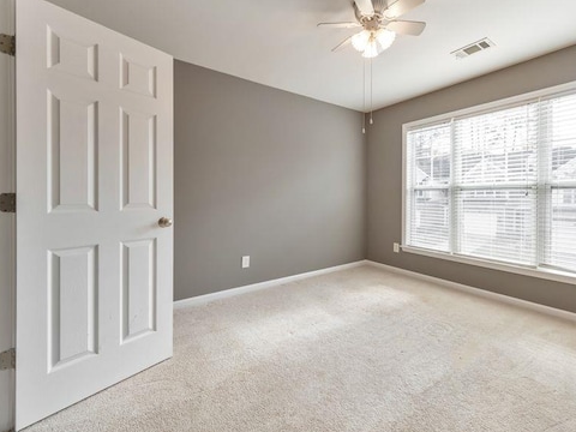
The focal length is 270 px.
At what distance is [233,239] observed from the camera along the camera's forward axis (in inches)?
125

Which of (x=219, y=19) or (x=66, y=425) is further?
(x=219, y=19)

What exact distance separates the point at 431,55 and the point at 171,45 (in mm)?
2443

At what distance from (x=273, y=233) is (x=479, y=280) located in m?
2.48

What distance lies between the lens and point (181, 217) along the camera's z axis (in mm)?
2866

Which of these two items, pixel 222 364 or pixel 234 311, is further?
pixel 234 311

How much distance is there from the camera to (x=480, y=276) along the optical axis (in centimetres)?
300

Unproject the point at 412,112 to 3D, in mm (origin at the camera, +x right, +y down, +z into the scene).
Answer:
(1741, -1453, 3618)

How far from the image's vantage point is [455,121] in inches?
125

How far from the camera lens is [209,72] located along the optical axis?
291 centimetres

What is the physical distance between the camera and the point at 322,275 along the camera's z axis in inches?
152

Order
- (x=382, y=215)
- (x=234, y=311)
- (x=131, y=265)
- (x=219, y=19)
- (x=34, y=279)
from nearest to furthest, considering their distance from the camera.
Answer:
1. (x=34, y=279)
2. (x=131, y=265)
3. (x=219, y=19)
4. (x=234, y=311)
5. (x=382, y=215)

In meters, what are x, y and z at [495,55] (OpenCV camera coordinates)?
(2.02, -1.57, 2.45)

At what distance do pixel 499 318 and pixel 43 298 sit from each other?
3.33 metres

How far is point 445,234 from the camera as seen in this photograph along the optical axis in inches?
132

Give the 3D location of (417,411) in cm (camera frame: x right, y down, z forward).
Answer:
(68, 102, 142)

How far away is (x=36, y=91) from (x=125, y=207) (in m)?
0.68

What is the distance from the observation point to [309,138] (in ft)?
12.1

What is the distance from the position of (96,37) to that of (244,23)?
1.07m

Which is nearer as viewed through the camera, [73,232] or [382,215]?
[73,232]

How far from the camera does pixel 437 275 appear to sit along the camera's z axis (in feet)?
11.3

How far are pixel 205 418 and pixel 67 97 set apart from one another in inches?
70.3

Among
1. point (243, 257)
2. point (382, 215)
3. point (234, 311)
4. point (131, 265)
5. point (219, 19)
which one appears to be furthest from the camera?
point (382, 215)
